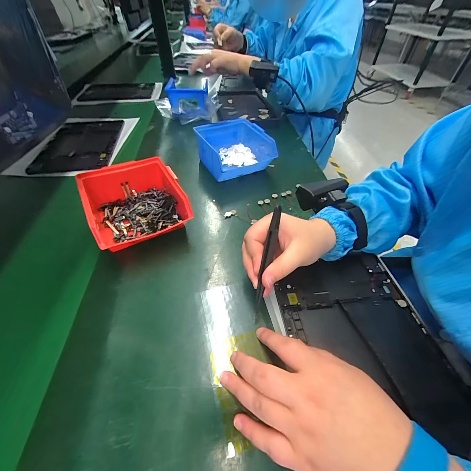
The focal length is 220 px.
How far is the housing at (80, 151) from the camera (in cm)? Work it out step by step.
Edges: (26, 173), (124, 121)
Real size ≈ 26.6 cm
Apparent size = sqrt((124 - 26)^2 + (173 - 121)^2) = 111 px
Depth = focal length * real size / apparent size = 220 * 26.6 / 111 = 52.7 cm
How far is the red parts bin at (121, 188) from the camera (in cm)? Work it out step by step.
Edges: (88, 226), (184, 191)
Real size ≈ 14.9 cm
Apparent size = sqrt((184 - 88)^2 + (226 - 191)^2) = 102 px
Depth = focal length * real size / apparent size = 220 * 14.9 / 102 = 32.1 cm
